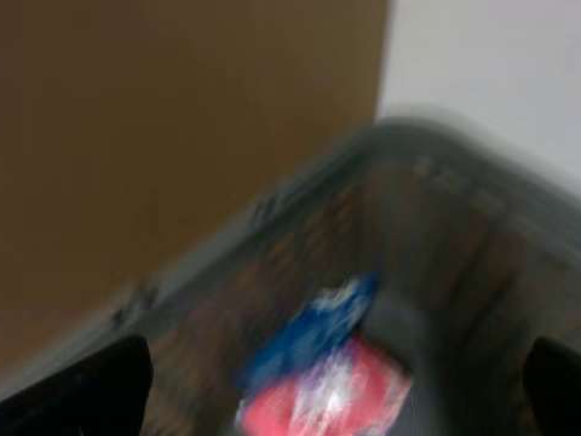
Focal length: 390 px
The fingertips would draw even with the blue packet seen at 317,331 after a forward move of 23.7 centimeters.
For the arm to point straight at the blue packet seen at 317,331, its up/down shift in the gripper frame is 20.4 centimeters down.
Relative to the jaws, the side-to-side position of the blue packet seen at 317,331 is 1.9 centimeters left.
